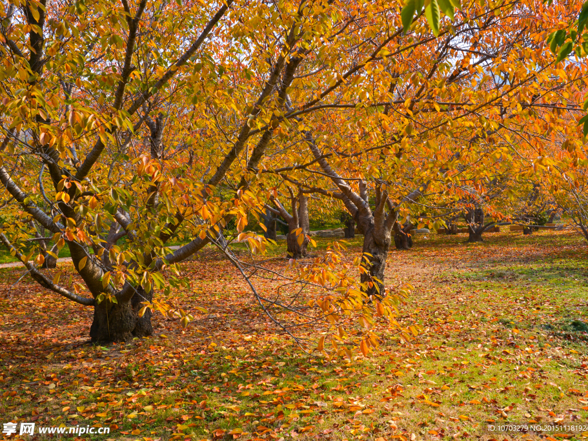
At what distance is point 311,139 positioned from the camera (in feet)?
21.6

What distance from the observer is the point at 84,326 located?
325 inches

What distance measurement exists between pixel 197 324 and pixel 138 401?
348cm

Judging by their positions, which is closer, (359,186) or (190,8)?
(190,8)

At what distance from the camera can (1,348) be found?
22.4ft

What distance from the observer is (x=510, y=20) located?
6440 millimetres

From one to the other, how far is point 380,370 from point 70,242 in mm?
4209

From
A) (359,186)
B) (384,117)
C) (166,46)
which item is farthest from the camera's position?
(359,186)

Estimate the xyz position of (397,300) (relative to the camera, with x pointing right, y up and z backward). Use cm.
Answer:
(82, -64, -316)

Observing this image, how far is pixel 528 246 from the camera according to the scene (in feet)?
64.0

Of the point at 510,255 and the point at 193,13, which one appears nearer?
the point at 193,13

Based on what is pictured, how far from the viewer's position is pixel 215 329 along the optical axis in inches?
310

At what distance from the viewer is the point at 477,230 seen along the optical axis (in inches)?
899

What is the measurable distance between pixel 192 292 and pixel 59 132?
31.3 ft

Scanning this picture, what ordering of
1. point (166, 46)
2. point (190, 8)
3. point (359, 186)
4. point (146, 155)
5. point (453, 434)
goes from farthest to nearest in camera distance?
point (359, 186)
point (190, 8)
point (166, 46)
point (453, 434)
point (146, 155)

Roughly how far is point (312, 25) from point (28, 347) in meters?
6.83

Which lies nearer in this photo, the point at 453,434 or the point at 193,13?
the point at 453,434

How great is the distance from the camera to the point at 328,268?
12.8 feet

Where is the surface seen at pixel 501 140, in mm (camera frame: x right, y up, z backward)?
(2585, 995, -4916)

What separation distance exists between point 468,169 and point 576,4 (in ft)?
8.79

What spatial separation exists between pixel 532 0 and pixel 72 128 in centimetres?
594

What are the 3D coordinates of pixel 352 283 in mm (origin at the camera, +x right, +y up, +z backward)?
(501, -533, -3397)

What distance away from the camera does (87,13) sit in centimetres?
496
